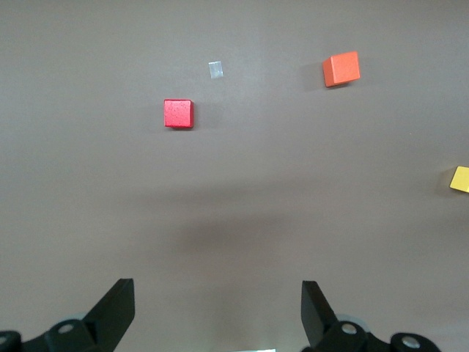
Query: Test: the block at 341,69 width greater than 100 mm? Write 1 for yes and 0 for no.
Result: 0
Query: Depth estimate for the block at 341,69, please. Roughly is fine.
Result: 523 mm
